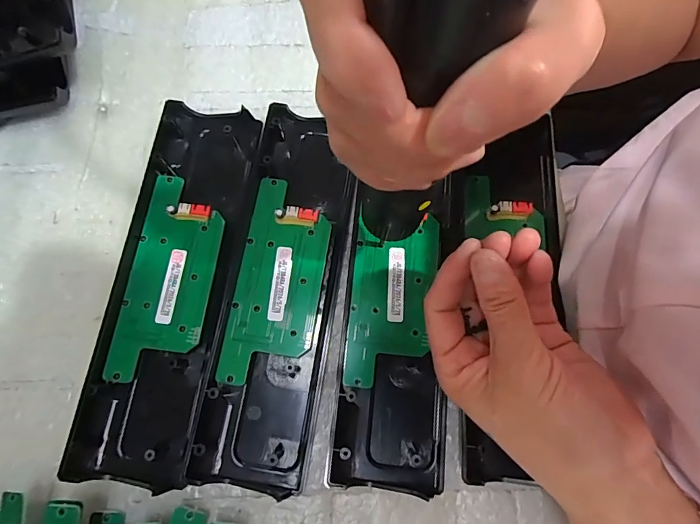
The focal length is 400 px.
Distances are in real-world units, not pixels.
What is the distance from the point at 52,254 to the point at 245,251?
0.14 m

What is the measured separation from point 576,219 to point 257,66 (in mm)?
261

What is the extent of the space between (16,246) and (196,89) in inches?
6.70

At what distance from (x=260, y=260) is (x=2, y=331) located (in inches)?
6.97

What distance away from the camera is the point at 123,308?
260mm

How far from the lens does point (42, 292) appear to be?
0.28 meters

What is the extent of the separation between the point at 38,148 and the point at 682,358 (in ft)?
1.33

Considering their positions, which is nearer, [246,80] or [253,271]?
[253,271]

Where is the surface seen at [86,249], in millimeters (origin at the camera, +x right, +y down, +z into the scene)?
(-184, -9, 281)

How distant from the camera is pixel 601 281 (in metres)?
0.22

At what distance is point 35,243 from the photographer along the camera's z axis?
0.28 meters

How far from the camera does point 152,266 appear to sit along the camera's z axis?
0.879ft

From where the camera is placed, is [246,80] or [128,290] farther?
[246,80]

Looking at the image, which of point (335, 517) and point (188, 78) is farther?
point (188, 78)

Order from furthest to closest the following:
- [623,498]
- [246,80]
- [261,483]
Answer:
[246,80]
[261,483]
[623,498]

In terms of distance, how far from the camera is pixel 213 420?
243mm

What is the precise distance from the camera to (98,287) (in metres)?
0.27

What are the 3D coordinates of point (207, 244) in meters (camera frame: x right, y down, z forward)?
(-0.096, -0.012, 0.271)

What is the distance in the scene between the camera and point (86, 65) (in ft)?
1.05

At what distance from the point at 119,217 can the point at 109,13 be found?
0.605 feet

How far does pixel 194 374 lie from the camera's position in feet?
0.84

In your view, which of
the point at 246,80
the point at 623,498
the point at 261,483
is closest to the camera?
the point at 623,498

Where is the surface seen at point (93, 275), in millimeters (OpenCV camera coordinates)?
(-175, 9, 276)
